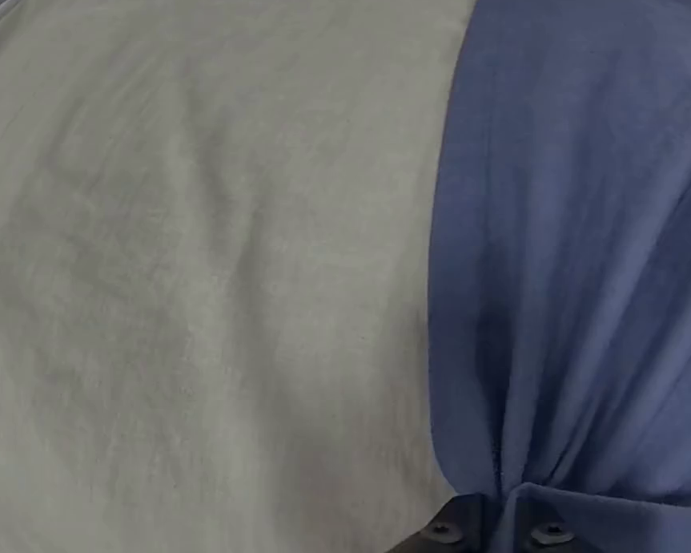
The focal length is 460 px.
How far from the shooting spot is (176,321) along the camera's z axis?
0.489 ft

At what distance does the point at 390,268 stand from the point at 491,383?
0.160ft

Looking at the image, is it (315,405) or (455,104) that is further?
(455,104)

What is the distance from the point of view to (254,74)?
226mm

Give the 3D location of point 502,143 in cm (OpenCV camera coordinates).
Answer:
(6.6, -6.0, 18.8)

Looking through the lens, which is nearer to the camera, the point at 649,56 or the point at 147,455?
the point at 147,455

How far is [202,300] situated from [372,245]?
0.060m

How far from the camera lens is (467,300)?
148 millimetres

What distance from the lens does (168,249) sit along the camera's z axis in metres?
0.167

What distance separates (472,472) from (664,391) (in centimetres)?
7.2

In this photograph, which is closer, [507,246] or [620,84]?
[507,246]

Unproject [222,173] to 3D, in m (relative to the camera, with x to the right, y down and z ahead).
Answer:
(-0.052, -0.041, 0.185)

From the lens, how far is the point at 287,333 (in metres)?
0.140

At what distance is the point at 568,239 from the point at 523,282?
1.12 inches

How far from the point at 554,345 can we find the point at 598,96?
5.67 inches

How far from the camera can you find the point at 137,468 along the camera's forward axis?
124 millimetres

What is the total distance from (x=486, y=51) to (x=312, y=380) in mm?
188

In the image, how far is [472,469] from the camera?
121mm

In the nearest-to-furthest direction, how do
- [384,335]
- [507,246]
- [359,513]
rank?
[359,513] → [384,335] → [507,246]

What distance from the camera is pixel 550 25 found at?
0.748ft

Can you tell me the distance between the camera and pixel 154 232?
6.81 inches

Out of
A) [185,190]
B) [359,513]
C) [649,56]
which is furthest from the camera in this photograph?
[649,56]

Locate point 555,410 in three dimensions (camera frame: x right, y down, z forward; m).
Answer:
(0.064, 0.043, 0.128)
